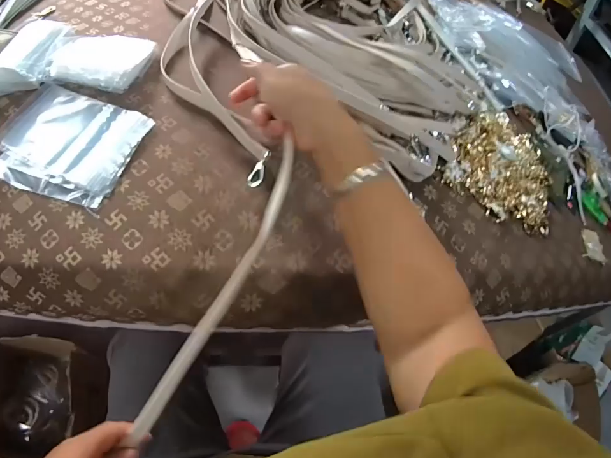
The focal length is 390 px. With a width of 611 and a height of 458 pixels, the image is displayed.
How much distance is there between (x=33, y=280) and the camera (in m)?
0.334

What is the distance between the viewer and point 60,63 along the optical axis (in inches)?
17.15

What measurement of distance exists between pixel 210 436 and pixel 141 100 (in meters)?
0.457

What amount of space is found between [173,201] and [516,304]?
467 millimetres

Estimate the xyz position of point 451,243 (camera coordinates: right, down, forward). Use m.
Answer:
(0.180, 0.016, 0.455)

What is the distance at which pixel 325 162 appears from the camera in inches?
12.91

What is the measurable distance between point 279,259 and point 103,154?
0.235 meters

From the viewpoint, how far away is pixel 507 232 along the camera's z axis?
0.491m

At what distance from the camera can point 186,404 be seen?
42.9cm

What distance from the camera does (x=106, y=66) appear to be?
0.444 m

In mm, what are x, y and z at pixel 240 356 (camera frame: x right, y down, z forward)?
(-166, 346, 1015)

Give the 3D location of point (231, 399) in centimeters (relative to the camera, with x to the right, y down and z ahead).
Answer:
(-18.9, 47.9, 101.8)

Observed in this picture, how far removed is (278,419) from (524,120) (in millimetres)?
657

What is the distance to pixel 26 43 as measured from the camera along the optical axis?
0.449m

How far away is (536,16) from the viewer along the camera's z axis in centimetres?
102.0

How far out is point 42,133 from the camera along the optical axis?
0.408 meters
